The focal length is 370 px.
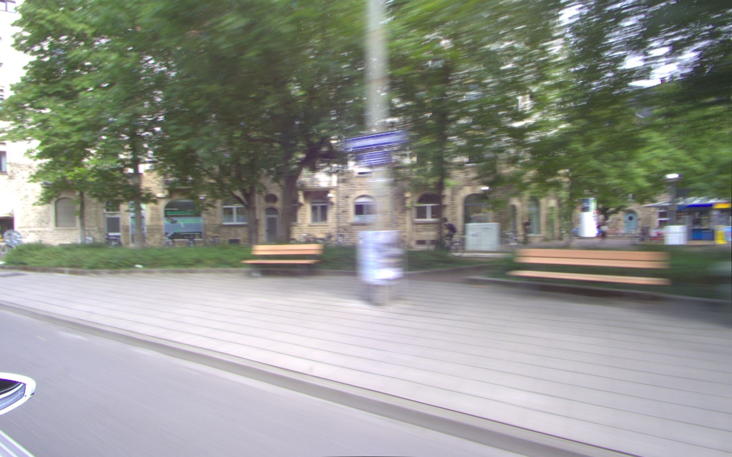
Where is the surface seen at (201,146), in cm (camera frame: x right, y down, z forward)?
(-457, -237, 1039)

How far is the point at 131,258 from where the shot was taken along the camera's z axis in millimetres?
11761

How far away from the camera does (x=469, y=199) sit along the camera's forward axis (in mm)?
31454

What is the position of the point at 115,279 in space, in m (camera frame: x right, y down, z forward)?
(-6.94, 1.17, 10.34)

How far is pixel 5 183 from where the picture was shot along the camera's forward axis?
25.1 meters

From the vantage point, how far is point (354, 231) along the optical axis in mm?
28892

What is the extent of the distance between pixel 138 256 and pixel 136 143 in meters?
5.35

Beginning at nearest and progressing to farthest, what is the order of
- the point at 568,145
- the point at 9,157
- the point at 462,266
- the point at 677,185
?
the point at 568,145 → the point at 462,266 → the point at 677,185 → the point at 9,157

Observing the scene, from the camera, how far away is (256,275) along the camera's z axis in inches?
404

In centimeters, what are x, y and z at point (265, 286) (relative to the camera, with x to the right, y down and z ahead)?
(-236, 115, 872)

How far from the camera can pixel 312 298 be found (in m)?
7.17

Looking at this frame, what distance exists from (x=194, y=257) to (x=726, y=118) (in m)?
13.2

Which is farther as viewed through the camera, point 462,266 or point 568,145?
point 462,266

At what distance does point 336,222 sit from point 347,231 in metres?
1.18

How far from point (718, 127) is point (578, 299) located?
4066mm

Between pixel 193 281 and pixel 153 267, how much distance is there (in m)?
2.75

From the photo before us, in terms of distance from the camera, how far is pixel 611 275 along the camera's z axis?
686cm

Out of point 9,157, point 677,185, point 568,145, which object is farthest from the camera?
point 9,157

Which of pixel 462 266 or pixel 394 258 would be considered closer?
pixel 394 258

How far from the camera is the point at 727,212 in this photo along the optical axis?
26341mm

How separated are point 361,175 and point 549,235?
1522 centimetres

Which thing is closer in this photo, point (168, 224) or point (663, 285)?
point (663, 285)

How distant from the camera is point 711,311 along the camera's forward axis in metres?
5.46
